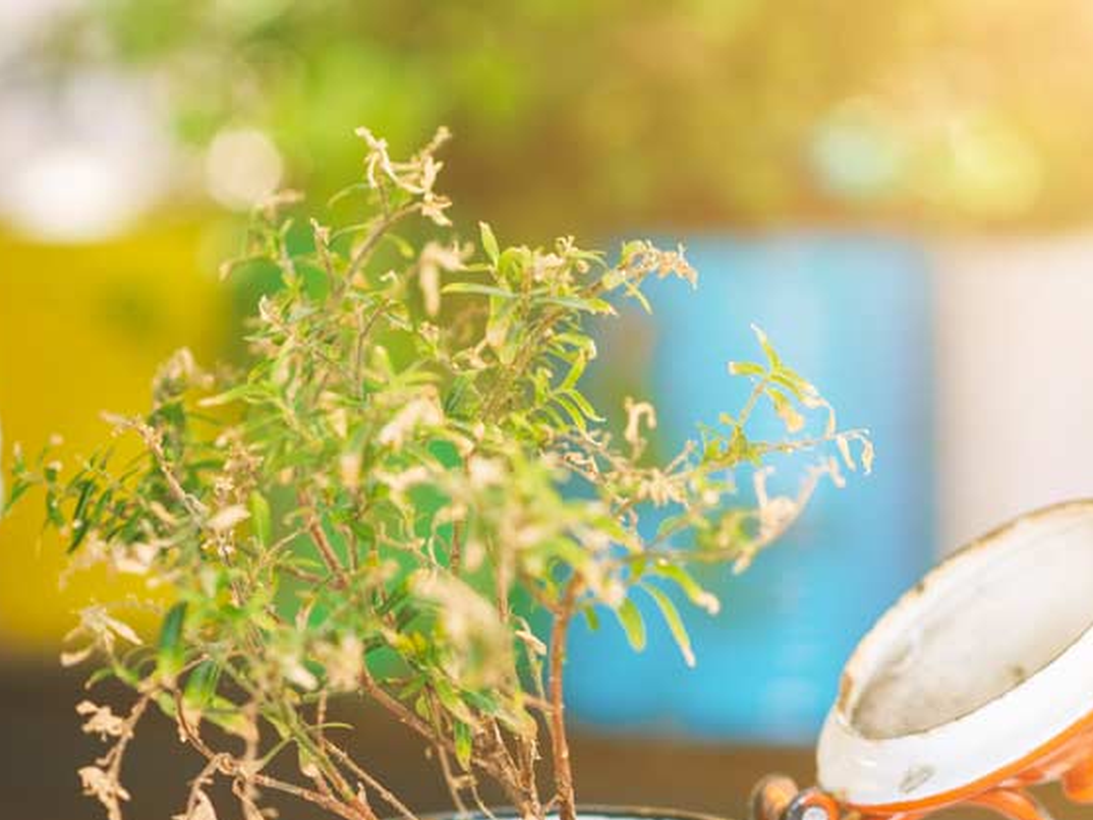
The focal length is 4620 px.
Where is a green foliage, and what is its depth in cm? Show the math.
Location: (411, 520)
Edge pixels: (87, 710), (765, 343)
Span in the image = √((765 − 87)² + (710 − 343)²) = 771 px
Physical span ≈ 15.0 cm
Depth = focal length × physical span / span in the image = 4620 × 15.0 / 771 = 89.9 cm
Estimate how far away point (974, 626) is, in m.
0.972
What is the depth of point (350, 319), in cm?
90.4
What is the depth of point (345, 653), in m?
0.863
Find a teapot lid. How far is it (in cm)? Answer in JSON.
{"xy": [1015, 659], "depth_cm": 96.2}
